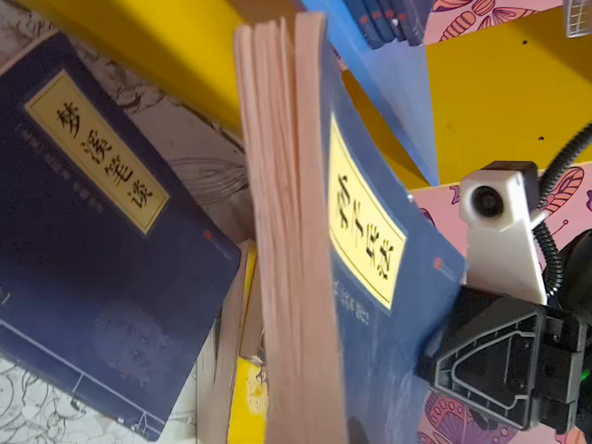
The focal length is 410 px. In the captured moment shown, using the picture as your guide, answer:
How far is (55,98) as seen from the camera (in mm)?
220

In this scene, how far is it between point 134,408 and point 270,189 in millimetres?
216

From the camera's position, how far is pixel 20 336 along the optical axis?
0.656 ft

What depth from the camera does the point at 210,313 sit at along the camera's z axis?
0.303m

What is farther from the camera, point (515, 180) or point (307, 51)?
point (515, 180)

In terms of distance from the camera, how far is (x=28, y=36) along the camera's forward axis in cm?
22.8

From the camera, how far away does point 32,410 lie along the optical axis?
209 millimetres

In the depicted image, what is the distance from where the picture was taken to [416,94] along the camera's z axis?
46.3cm

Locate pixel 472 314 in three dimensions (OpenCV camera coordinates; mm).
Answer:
(112, 54, 259)

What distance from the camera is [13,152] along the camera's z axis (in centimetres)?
20.1

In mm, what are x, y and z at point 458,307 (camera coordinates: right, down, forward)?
(106, 52, 267)

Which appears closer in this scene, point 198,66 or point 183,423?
point 183,423

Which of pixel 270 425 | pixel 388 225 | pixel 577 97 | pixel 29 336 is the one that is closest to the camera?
pixel 270 425

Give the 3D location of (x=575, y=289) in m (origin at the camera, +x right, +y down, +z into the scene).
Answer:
(0.199, 0.045, 0.287)

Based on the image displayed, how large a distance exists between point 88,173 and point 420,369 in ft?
0.676

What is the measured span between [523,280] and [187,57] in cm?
28.4

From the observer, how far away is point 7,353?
195 mm

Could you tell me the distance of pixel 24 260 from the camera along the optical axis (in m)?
0.204

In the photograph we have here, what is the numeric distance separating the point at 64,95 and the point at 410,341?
21.4 cm

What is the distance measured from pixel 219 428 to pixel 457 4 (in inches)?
25.31

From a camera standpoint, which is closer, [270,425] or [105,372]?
[270,425]

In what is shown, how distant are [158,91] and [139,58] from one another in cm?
3.1

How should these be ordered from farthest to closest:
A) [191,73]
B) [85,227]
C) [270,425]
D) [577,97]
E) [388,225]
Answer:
1. [577,97]
2. [191,73]
3. [85,227]
4. [388,225]
5. [270,425]
